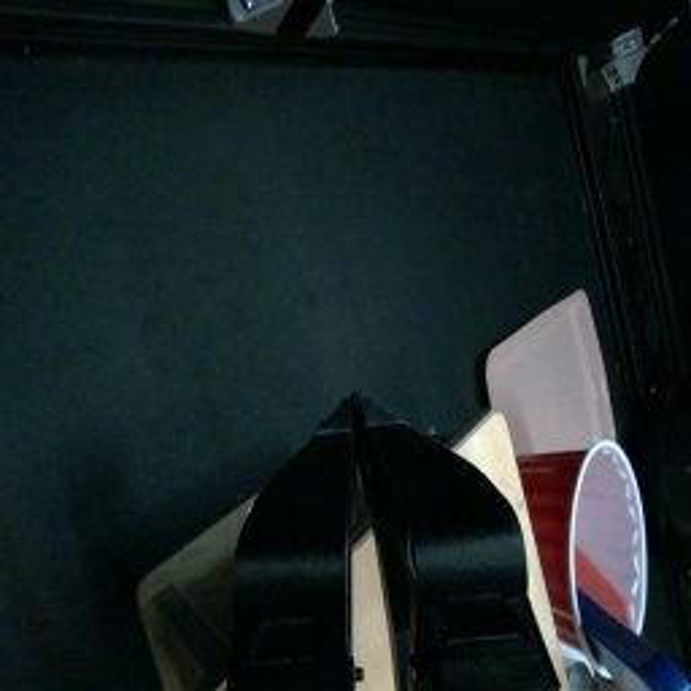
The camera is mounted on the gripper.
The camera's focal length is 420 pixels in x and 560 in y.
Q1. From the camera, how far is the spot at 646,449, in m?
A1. Roughly 0.43 m.

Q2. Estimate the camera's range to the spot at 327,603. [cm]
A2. The camera is 6 cm from the spot at 327,603.

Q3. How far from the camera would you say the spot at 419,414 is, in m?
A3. It's about 0.28 m away.

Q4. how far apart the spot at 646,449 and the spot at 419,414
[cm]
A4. Approximately 31 cm.

